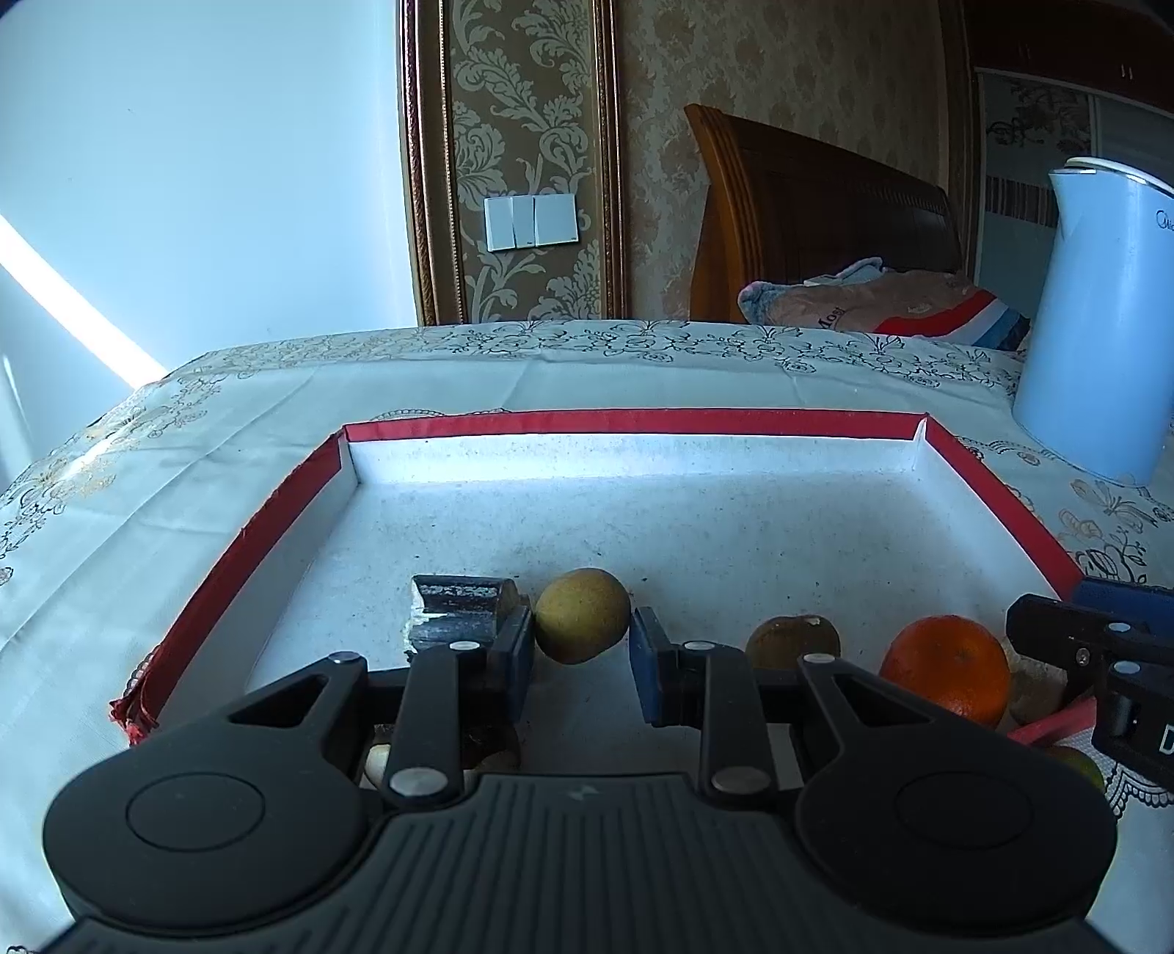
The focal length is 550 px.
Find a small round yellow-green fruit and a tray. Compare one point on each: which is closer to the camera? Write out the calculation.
Small round yellow-green fruit: pixel (582, 614), depth ≈ 14.2 cm
Tray: pixel (632, 422), depth ≈ 26.3 cm
Comparison: 14.2 < 26.3
Closer: small round yellow-green fruit
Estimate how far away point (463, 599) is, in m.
0.158
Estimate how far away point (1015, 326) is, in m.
1.348
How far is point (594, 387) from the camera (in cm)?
38.5
